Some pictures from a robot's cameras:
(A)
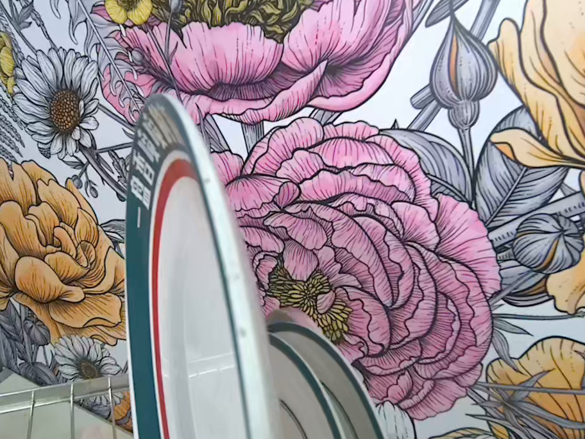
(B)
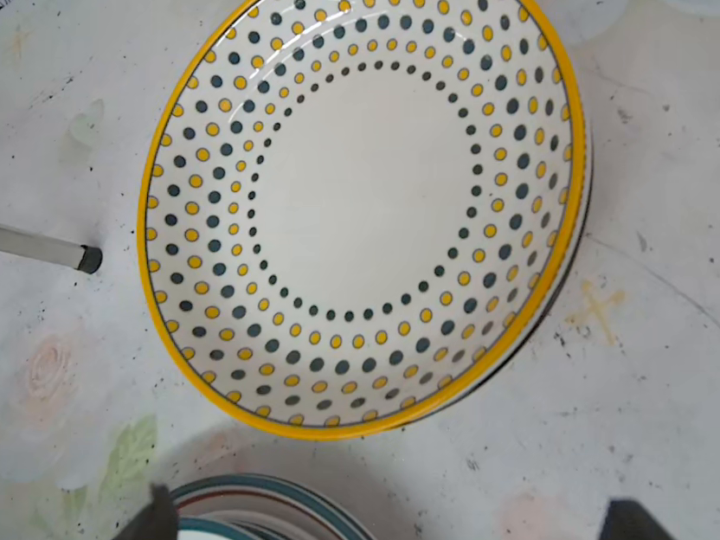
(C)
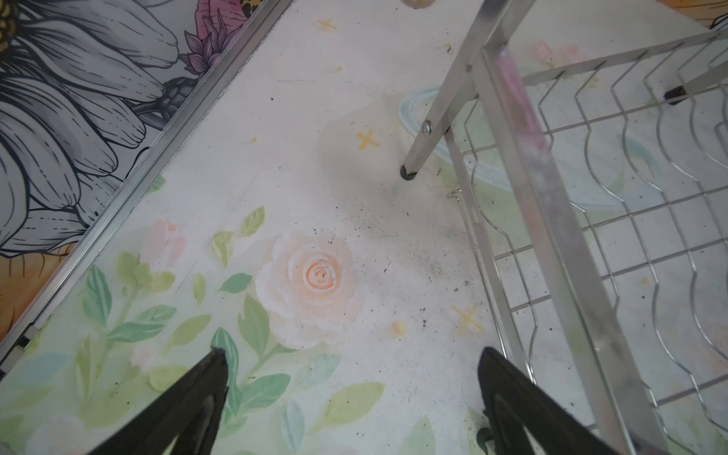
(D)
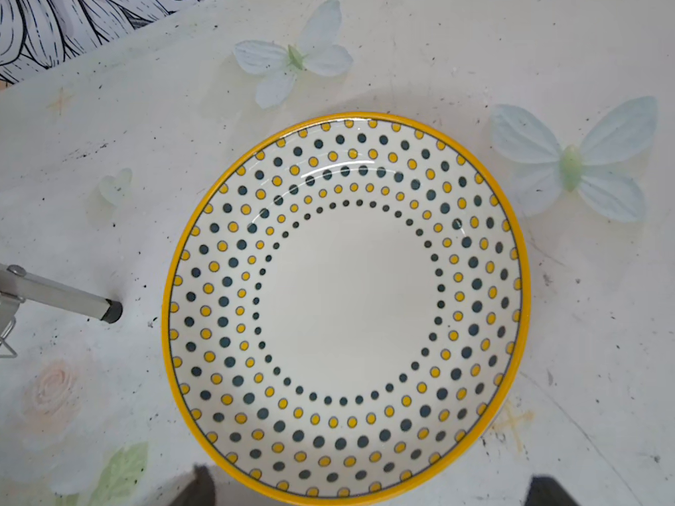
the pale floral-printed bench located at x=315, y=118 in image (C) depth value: 0.262 m
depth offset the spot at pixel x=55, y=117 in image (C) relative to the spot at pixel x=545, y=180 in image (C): 0.072 m
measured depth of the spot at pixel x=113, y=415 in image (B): 0.357 m
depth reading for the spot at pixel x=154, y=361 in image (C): 0.215 m
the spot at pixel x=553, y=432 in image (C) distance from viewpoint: 0.062 m
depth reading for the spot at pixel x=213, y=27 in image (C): 0.251 m
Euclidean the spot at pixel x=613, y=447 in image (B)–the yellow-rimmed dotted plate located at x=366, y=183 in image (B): 0.150 m
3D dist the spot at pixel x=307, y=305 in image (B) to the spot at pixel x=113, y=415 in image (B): 0.158 m
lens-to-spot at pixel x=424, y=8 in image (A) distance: 0.333 m
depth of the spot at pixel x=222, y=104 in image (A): 0.409 m
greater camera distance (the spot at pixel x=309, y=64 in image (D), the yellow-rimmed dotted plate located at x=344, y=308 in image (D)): the spot at pixel x=309, y=64 in image (D)
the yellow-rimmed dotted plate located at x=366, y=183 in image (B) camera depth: 0.281 m
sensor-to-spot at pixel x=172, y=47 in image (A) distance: 0.405 m
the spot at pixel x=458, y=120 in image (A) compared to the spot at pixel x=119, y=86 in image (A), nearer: the spot at pixel x=458, y=120 in image (A)
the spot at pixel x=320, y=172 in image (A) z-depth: 0.402 m
